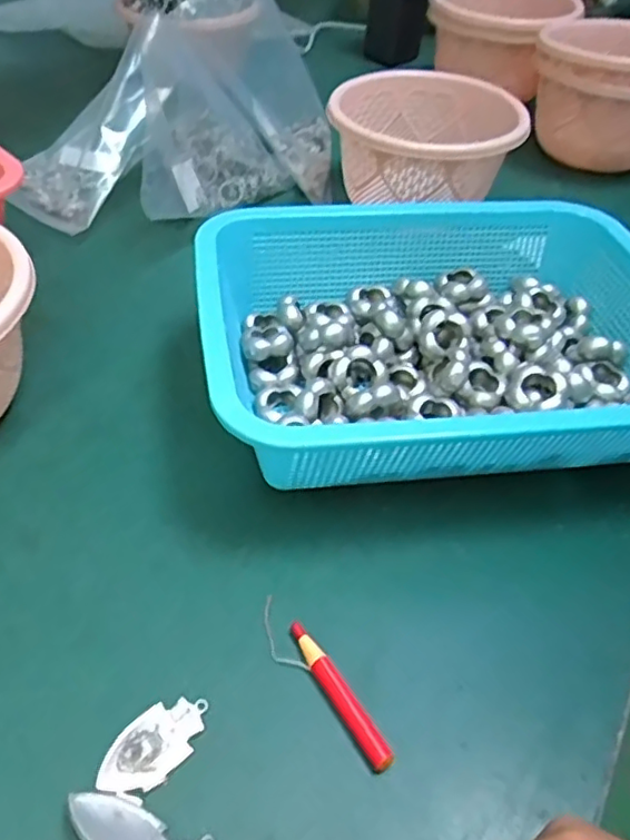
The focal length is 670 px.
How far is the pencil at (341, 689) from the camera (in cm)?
28.1
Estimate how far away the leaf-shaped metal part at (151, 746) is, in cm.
26.4
